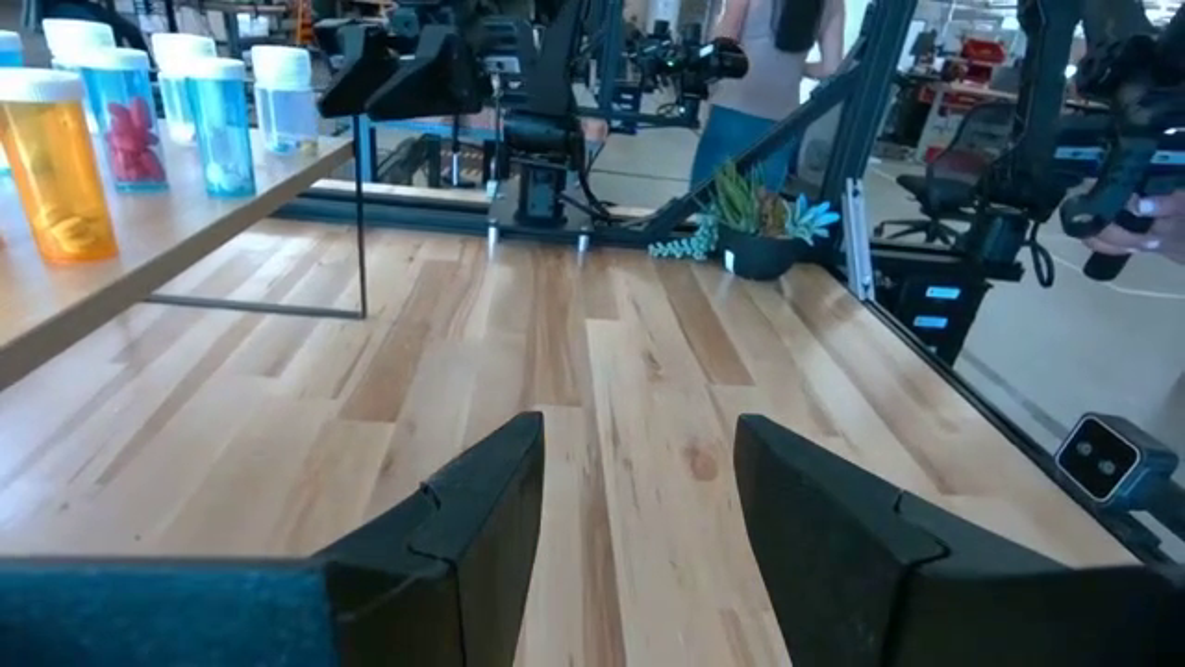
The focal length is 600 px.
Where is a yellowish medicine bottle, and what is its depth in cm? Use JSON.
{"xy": [43, 119], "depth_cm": 19.4}
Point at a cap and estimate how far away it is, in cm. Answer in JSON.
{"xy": [34, 84], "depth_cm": 19.0}
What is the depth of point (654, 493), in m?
0.360
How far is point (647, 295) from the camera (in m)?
0.621
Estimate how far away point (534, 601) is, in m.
0.285
